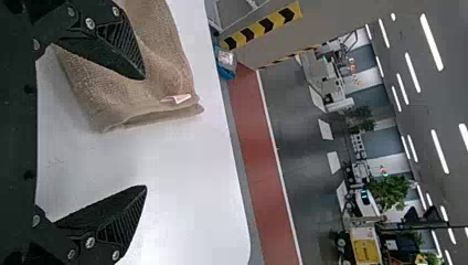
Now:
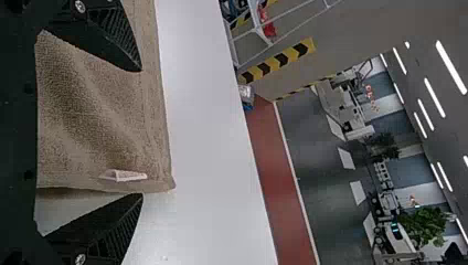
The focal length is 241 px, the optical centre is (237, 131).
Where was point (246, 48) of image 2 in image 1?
[230, 9]
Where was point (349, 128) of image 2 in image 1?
[330, 100]
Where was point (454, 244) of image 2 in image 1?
[413, 208]
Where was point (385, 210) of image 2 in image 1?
[357, 178]
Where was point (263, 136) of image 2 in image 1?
[244, 105]
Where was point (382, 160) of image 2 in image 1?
[358, 132]
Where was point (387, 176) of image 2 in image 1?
[362, 147]
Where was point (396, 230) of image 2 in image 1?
[365, 196]
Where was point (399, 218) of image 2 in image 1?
[368, 185]
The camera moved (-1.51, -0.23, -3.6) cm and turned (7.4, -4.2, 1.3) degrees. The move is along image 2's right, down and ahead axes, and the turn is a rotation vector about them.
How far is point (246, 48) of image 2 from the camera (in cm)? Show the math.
In image 1: (230, 9)
Lens distortion: small
Without the rotation = (230, 9) rotated by (-7.4, 4.2, -1.3) degrees = (245, 46)
Shift in y = 46 - 48 = -2 px, too small to triangulate
Depth by eye ≈ 238.7 cm
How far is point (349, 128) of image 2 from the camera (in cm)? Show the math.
In image 1: (330, 100)
Lens distortion: small
Without the rotation = (330, 100) rotated by (-7.4, 4.2, -1.3) degrees = (350, 128)
Shift in x = 350 - 349 = 1 px, too small to triangulate
Depth by eye ≈ 868.5 cm
